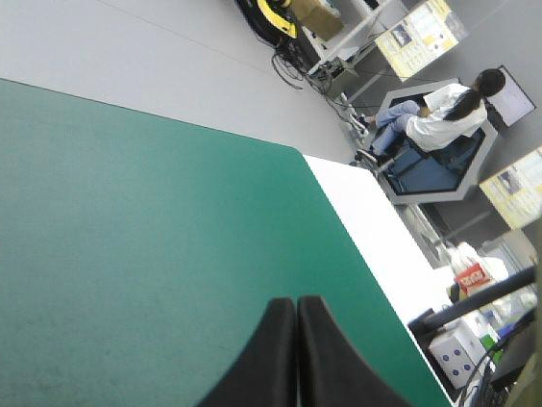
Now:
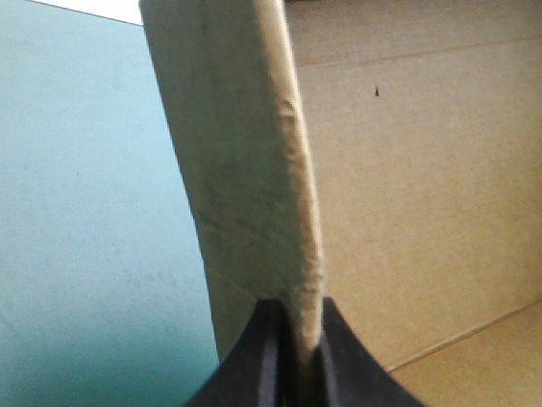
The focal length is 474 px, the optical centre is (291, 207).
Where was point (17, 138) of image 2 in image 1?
out of view
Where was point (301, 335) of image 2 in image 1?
moved
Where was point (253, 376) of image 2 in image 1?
on the gripper
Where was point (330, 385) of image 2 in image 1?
on the gripper
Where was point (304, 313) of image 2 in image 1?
moved
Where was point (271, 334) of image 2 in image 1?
on the gripper
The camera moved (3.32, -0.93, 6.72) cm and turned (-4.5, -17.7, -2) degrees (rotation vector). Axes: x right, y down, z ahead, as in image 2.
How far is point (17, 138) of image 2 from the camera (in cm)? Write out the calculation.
Match in image 1: out of view, so can't triangulate
Estimated depth: about 37.2 cm
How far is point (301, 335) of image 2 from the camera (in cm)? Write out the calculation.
Match in image 1: it moved, so can't triangulate
Estimated depth: about 9.7 cm
